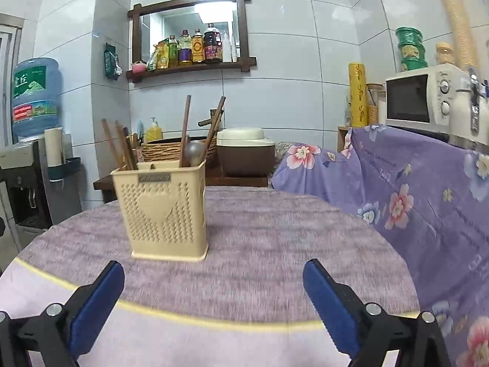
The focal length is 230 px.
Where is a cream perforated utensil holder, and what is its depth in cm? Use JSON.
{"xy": [162, 196], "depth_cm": 32.4}
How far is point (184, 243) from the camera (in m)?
0.352
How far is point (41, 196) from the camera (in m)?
0.802
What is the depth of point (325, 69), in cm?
107.3
